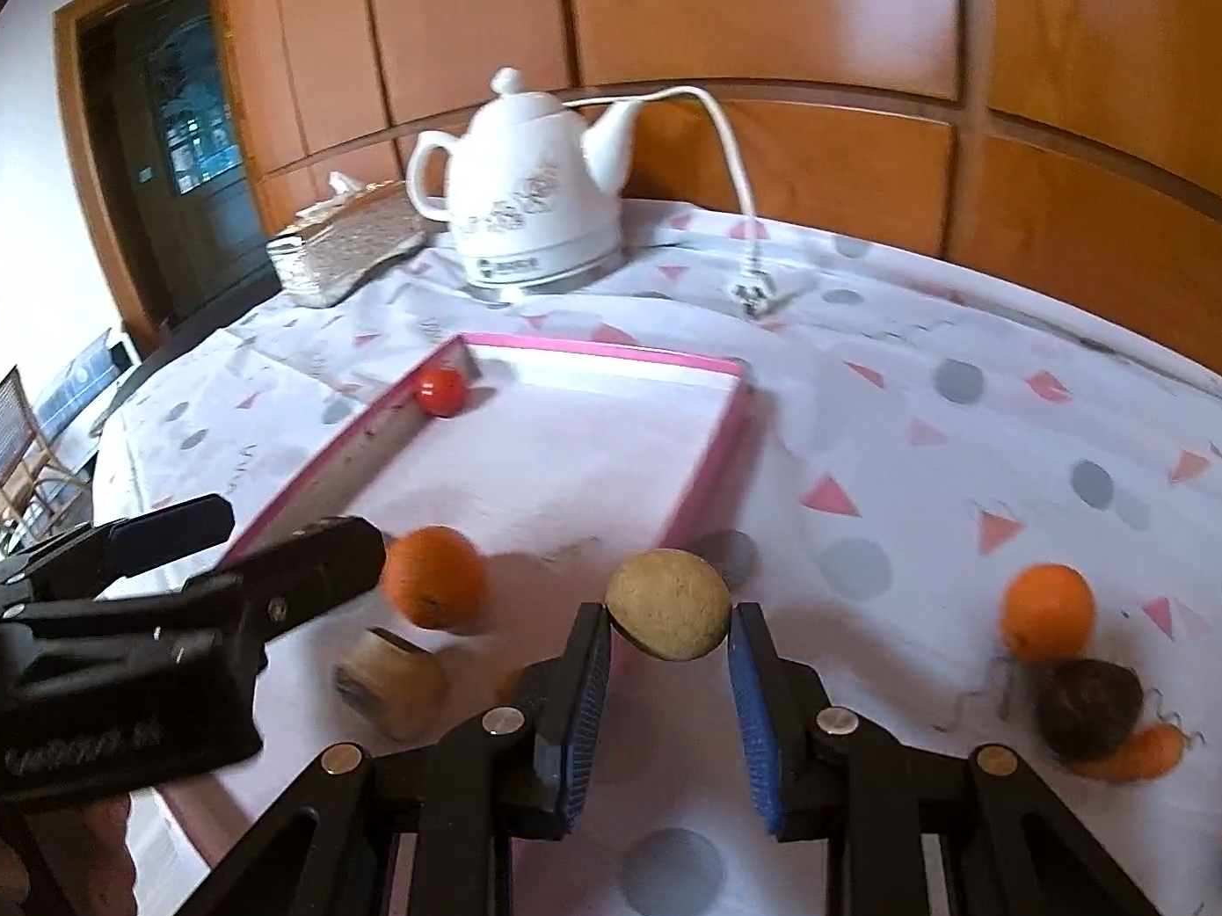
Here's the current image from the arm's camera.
Depth estimate for the woven tissue box, please. I need it in mm. Answer in JSON. Answer: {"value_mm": 490}
which is deeper the white kettle or the dark round fruit at (1087, 702)
Answer in JSON. Answer: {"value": "white kettle"}
Am I right that the small tan round fruit at (667, 599) is wider than 50 millimetres? Answer in JSON. Answer: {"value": false}
What distance is the pink-rimmed tray from the camera at (mm)? Answer in JSON. Answer: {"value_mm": 264}
